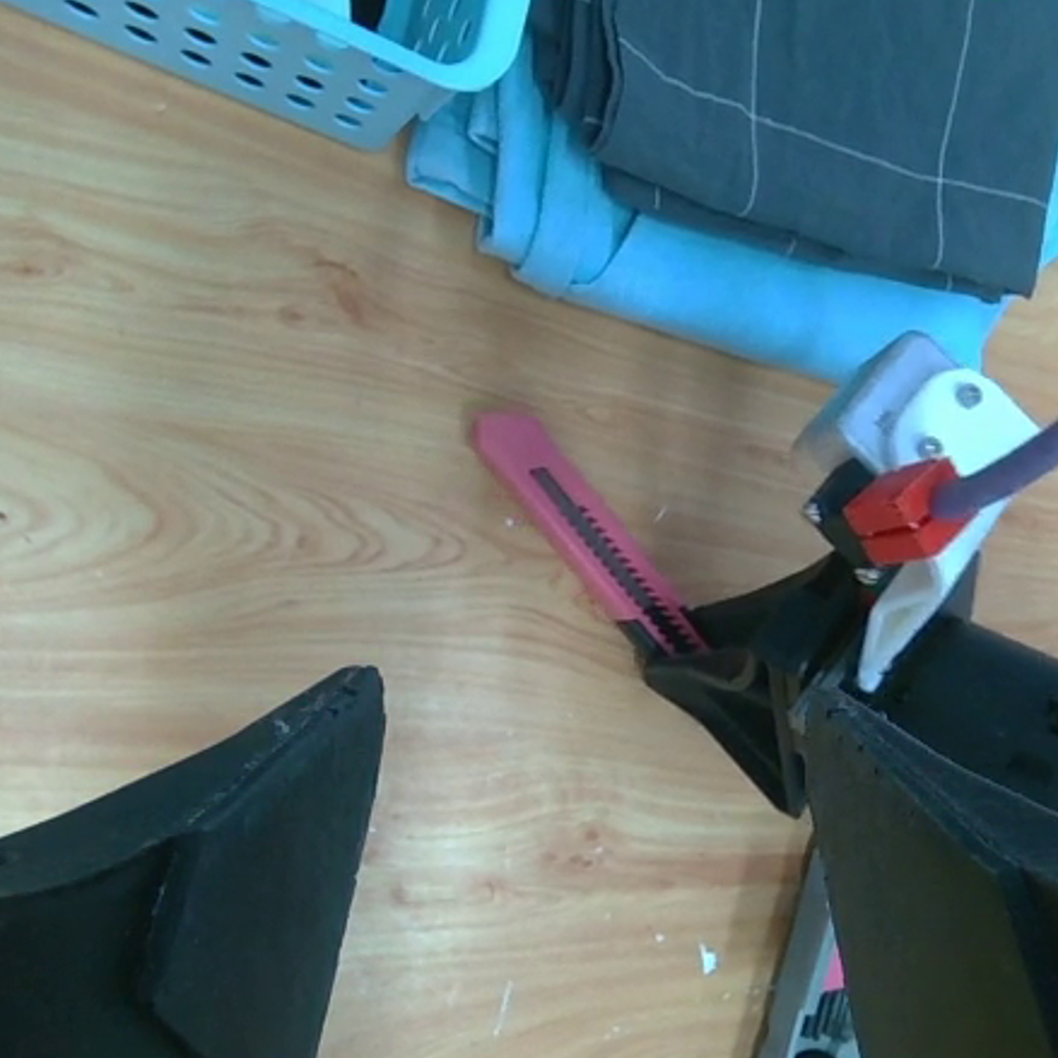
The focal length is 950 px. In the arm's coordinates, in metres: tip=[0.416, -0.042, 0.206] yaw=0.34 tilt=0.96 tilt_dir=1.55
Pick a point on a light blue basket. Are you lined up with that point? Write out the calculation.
Light blue basket: pixel (271, 51)
Spot straight below the gripper: (335, 626)
Offset right in the image ≈ -0.035 m
Offset up in the image ≈ 0.160 m
Image right, in the arm's axes = (cos(yaw), sin(yaw)) = (cos(0.34), sin(0.34)) = (0.943, 0.333)
Image up, in the arm's axes = (-sin(yaw), cos(yaw)) = (-0.333, 0.943)
Move = offset right · image right + offset up · image up = -0.035 · (0.943, 0.333) + 0.160 · (-0.333, 0.943) = (-0.086, 0.139) m
Goal = tip + move = (0.416, -0.042) + (-0.086, 0.139) = (0.330, 0.097) m
Distance to move = √((-0.086)² + 0.139²) = 0.163 m
Lined up (within 0.02 m)? 0.163 ≥ 0.02, so no
